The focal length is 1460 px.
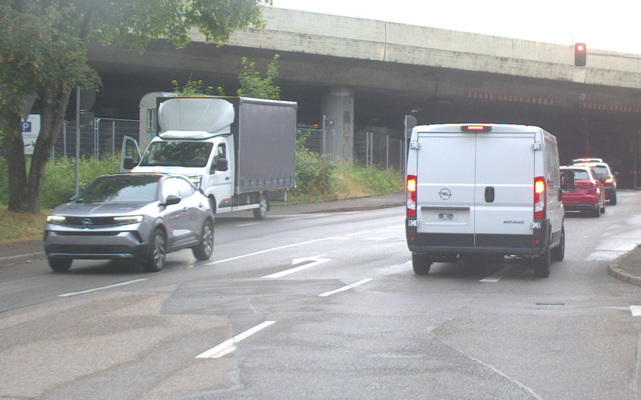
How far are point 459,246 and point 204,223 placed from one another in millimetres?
5417

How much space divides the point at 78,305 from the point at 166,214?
6.04 metres

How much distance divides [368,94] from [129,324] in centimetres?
5702

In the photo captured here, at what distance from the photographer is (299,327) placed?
14.7 metres

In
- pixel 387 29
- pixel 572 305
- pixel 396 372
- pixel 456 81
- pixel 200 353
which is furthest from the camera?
pixel 456 81

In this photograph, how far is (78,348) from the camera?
42.2ft

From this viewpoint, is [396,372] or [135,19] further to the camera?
[135,19]

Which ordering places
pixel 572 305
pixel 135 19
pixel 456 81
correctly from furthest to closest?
1. pixel 456 81
2. pixel 135 19
3. pixel 572 305

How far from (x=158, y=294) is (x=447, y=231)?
175 inches

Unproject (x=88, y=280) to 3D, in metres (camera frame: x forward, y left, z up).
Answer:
(21.07, 3.35, -1.16)

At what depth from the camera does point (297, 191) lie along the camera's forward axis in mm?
41747

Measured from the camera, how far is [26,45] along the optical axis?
25642 millimetres

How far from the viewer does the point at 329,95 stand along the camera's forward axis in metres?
74.4

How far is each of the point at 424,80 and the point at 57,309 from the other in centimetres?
5276

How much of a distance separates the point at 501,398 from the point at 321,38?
171 ft

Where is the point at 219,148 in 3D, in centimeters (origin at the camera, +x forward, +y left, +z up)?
(3696, 255, 129)

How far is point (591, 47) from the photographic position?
6284cm

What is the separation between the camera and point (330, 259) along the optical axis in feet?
82.5

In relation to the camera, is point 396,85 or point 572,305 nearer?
point 572,305

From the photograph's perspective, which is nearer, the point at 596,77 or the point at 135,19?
the point at 135,19

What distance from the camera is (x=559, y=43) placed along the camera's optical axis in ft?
229

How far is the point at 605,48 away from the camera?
71607 mm

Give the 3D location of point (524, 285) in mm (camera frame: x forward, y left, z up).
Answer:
(20253, -2837, -1180)
